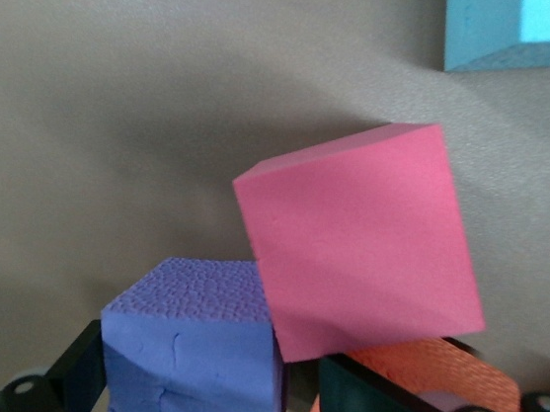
Q1. Which direction should the pink block at pixel (353, 218) be nudged, left or right, to bring it sideways toward the purple block at pixel (193, 354) in the picture?
A1. Left.

Q2. If I tell you to grab whichever is farther right in the image, which do you take, the purple block at pixel (193, 354) or the pink block at pixel (353, 218)?
A2. The pink block.

